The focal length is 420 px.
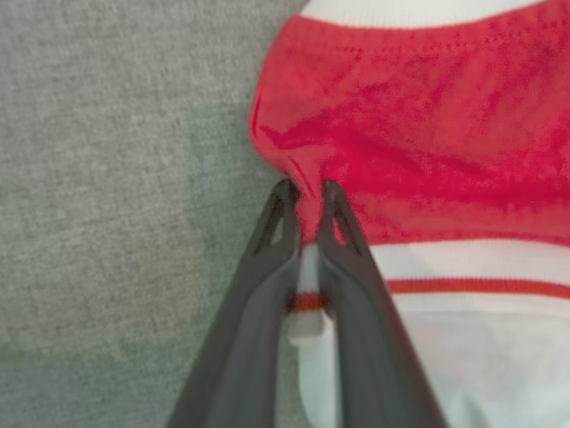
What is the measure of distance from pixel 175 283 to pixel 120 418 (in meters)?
0.04

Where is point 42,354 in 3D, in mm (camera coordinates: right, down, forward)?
(-62, 36, 110)

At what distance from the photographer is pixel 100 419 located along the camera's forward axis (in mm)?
117

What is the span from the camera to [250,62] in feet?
0.34

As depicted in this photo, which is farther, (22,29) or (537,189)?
(537,189)

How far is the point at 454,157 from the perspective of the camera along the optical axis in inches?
4.48

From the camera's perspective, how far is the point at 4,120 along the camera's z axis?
0.10 m

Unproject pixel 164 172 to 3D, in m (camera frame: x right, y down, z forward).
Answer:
(-0.031, -0.011, 0.106)

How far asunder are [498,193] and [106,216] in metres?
0.11

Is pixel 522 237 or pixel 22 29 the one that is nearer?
pixel 22 29

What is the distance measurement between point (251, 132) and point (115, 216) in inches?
1.59

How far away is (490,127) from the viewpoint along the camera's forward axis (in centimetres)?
11.0

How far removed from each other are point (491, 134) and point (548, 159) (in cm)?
2.4

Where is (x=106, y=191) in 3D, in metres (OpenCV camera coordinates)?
(-0.045, -0.006, 0.105)

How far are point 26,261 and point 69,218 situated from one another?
0.01m

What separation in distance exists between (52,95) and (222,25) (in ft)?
0.15

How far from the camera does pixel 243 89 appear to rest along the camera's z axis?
0.11m

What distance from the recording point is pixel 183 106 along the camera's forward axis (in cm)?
10.4

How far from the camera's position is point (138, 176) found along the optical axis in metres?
0.10

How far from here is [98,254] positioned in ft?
0.35
